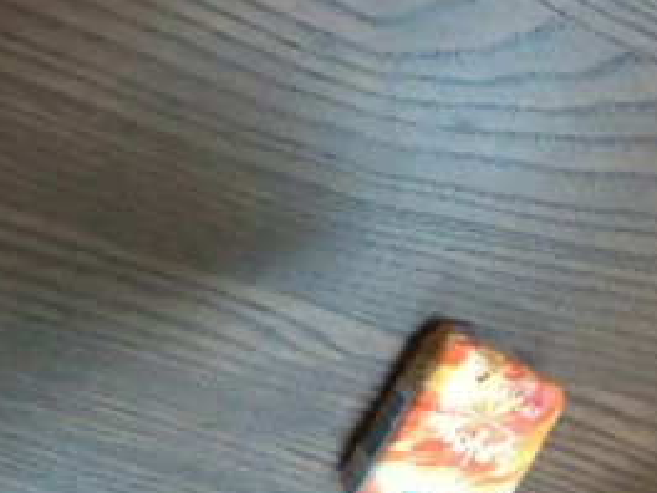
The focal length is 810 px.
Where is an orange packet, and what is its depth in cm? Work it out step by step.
Location: (466, 414)
Edges: (381, 402), (516, 482)
Span in the image = sqrt((516 - 381)**2 + (482 - 402)**2) = 157 px
True span ~ 5.7 cm
Depth = focal length * true span / span in the image = 810 * 5.7 / 157 = 29.4 cm
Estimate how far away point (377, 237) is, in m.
0.286
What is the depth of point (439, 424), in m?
0.284
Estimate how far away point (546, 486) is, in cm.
33.2
